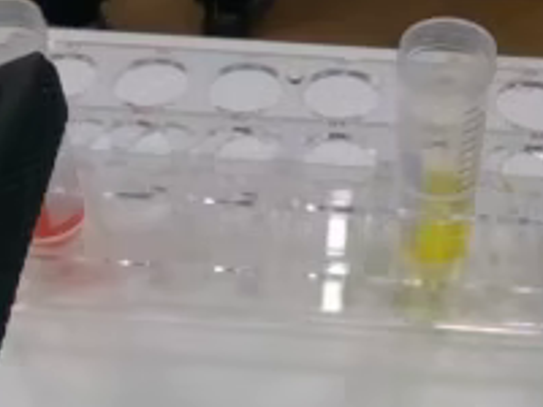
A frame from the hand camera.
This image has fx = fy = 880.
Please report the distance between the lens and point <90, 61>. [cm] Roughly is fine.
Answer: 35 cm
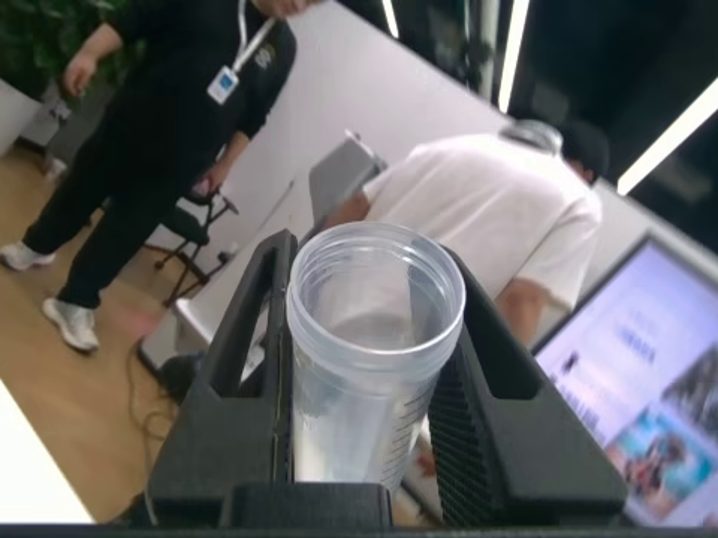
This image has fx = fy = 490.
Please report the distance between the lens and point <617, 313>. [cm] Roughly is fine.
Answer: 258 cm
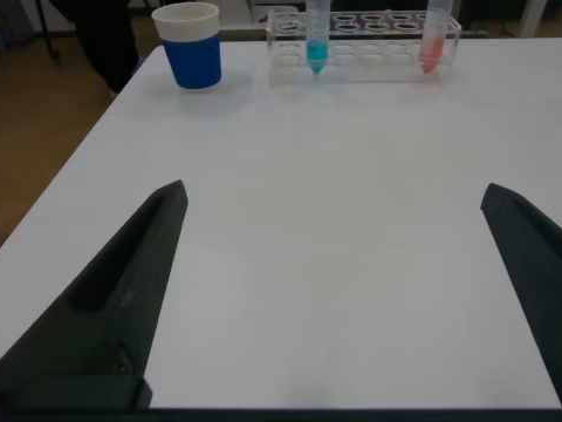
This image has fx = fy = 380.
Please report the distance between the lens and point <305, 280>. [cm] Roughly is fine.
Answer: 27 cm
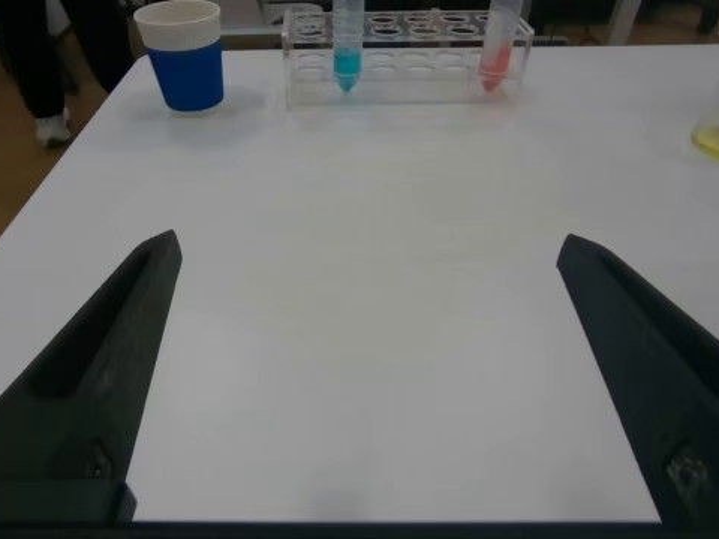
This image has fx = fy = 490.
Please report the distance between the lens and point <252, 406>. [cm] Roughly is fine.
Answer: 25 cm
